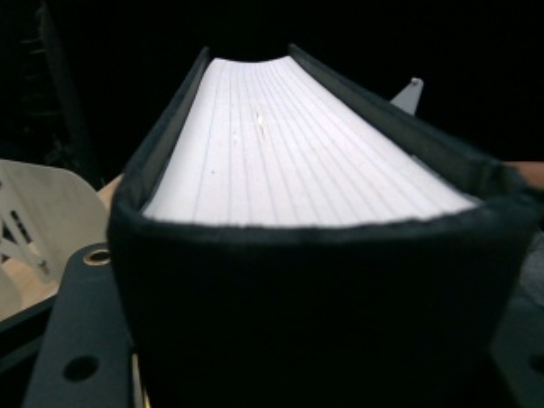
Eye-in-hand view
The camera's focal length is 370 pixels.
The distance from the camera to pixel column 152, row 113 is 135.3 centimetres.
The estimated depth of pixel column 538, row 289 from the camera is 123.4 centimetres.
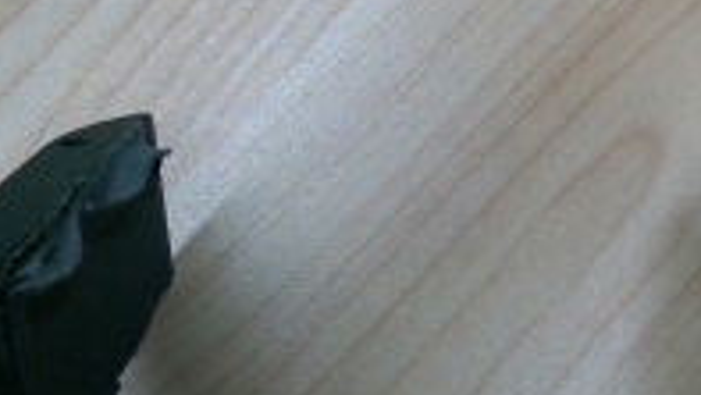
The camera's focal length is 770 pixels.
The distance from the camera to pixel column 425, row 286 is 10.0 centimetres.
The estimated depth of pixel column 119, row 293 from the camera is 8.2 centimetres.
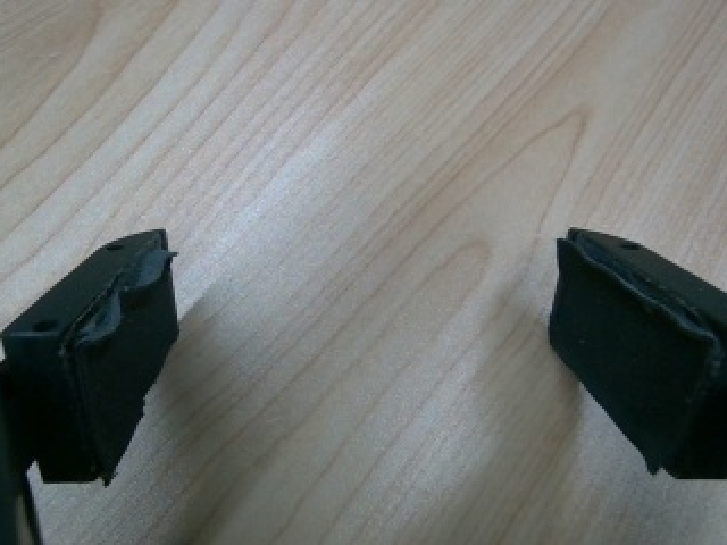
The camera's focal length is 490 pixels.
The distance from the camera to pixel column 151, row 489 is 8.6 centimetres.
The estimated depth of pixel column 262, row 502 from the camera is 8.6 centimetres.
